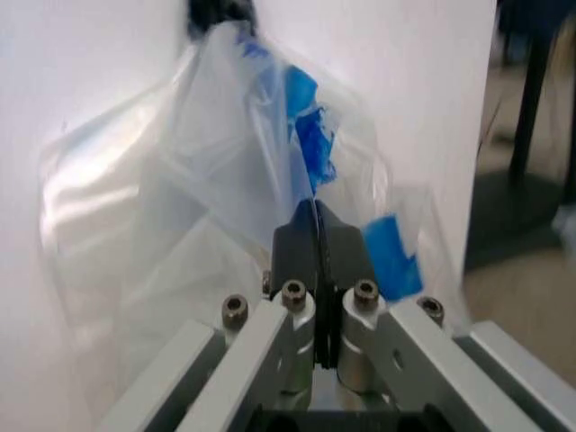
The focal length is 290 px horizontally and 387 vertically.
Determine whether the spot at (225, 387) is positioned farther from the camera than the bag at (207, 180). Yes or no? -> No.
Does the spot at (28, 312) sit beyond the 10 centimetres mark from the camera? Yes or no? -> Yes.
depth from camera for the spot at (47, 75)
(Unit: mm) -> 194 millimetres.
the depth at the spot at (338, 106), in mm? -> 322 millimetres.
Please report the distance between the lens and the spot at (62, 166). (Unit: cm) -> 20.1 centimetres.
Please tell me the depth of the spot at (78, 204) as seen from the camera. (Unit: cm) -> 19.8 centimetres.
